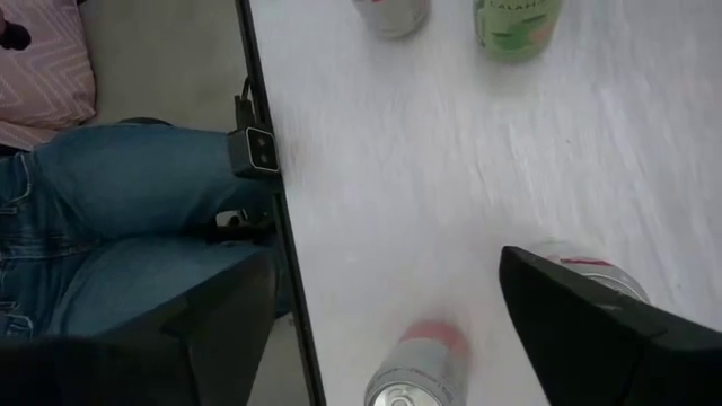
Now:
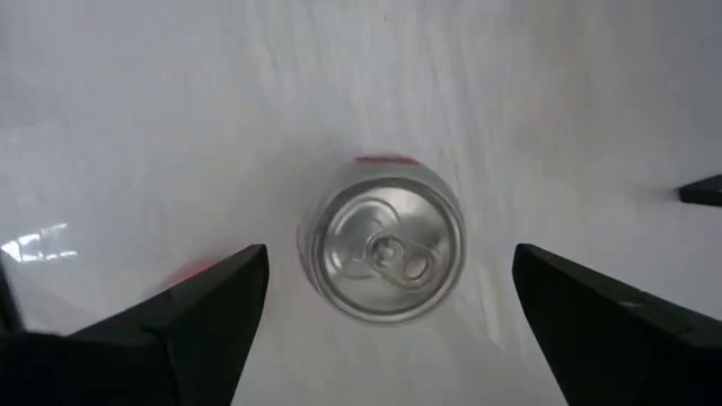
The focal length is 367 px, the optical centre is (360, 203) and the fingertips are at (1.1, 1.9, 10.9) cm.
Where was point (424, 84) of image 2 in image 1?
[607, 187]
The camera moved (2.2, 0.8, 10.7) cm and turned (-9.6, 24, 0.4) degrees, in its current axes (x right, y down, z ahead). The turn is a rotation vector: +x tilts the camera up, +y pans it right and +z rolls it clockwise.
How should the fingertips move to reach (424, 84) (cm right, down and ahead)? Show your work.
Match in image 1: (607, 187)
Lens distortion: small
Without the rotation = (607, 187) rotated by (9.6, -24, -0.4) degrees = (426, 130)
Shift in y = 130 − 84 = 46 px
Pixels from centre = 130 − 203 = -73 px
Depth = (focal length × move down − pixels from centre × move ahead) ÷ shift = (367 × 0.8 − (-73) × 10.7) ÷ 46 = (293.6 − (-781.1)) ÷ 46 = 1074.7 ÷ 46 = 23.4 cm
Right of the camera = (x − centre x) × depth ÷ focal length = (424 − 360) × 23.4 ÷ 367 = 4.1 cm
Down from the camera = (y − centre y) × depth ÷ focal length = (84 − 203) × 23.4 ÷ 367 = -7.6 cm
From the fingertips = (right, down, depth) − fingertips = (4.1, -7.6, 23.4) − (1.1, 1.9, 10.9) = (3.0, -9.5, 12.5) cm
Between the fingers? no
